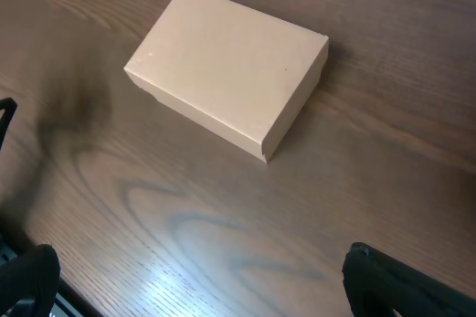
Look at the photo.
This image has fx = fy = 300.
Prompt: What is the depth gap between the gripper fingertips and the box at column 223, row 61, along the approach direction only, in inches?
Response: About 10.7 inches

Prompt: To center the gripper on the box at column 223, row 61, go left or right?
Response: Right

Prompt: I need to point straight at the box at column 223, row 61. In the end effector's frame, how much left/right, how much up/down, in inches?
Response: 1.1 inches to the right / 1.3 inches up

